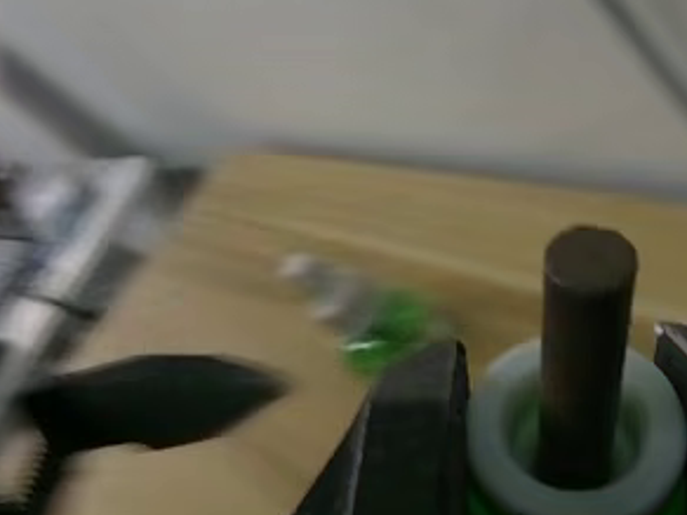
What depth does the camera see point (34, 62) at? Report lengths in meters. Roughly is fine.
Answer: 0.96 meters
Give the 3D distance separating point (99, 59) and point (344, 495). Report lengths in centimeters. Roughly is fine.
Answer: 82 centimeters
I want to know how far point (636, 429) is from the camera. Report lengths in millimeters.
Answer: 82 millimeters
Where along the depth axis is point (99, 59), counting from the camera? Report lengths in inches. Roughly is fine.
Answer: 33 inches
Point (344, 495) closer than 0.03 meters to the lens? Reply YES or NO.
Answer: NO
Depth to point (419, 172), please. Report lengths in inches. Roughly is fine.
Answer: 20 inches
